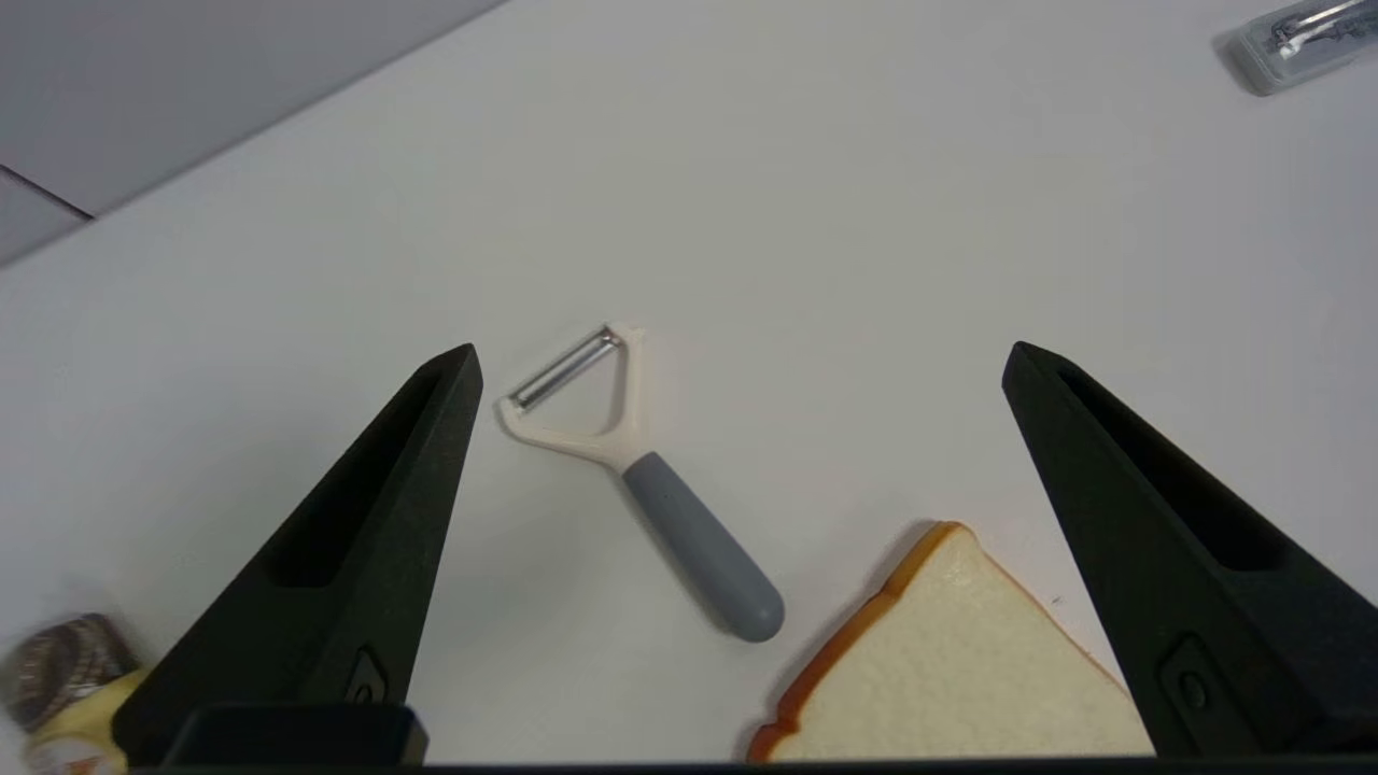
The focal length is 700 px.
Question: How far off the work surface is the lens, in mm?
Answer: about 296 mm

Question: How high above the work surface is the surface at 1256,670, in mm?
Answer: about 226 mm

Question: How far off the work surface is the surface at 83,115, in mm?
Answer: about 49 mm

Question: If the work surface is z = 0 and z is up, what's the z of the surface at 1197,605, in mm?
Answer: about 220 mm

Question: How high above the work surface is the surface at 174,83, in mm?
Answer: about 44 mm

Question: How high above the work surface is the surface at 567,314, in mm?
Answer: about 0 mm

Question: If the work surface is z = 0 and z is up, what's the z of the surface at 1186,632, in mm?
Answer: about 217 mm

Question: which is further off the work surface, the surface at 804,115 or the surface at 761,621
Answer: the surface at 761,621

